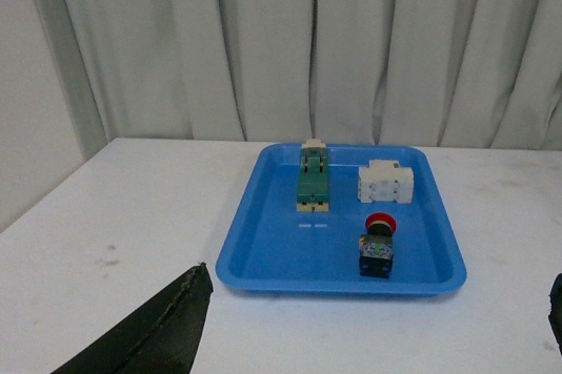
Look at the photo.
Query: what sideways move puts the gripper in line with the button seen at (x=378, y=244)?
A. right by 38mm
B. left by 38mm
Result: A. right by 38mm
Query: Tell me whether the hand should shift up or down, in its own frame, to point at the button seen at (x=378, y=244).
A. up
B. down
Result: B. down
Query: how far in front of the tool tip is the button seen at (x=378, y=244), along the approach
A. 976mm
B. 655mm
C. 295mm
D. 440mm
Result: C. 295mm
